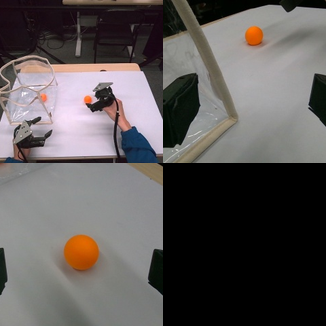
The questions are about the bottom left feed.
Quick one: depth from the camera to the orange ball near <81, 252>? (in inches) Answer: I'd say 6.1 inches.
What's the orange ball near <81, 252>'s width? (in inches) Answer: The orange ball near <81, 252>: about 1.5 inches.
